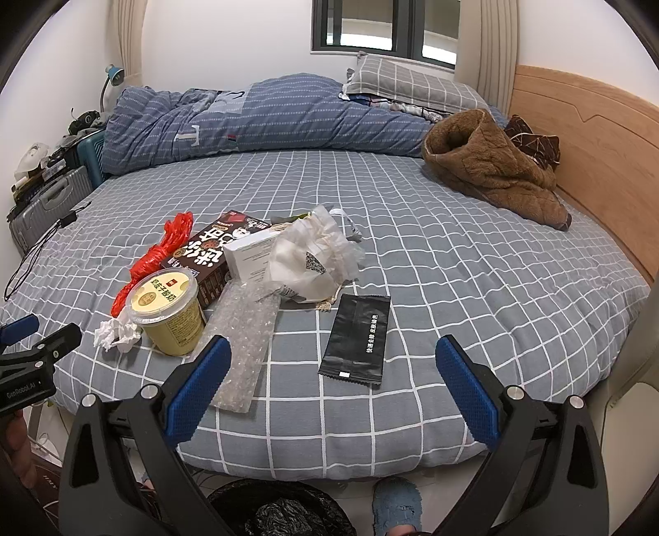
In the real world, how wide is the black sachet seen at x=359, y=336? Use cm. Roughly 6.0 cm.
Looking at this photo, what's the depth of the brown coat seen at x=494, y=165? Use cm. It's about 52.8 cm away.
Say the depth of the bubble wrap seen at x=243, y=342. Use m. About 0.247 m from the camera.
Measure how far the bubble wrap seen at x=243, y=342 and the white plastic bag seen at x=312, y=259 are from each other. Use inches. Just about 4.6 in.
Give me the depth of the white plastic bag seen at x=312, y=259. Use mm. 276 mm, roughly.
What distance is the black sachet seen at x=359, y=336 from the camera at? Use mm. It's roughly 262 mm from the lens.
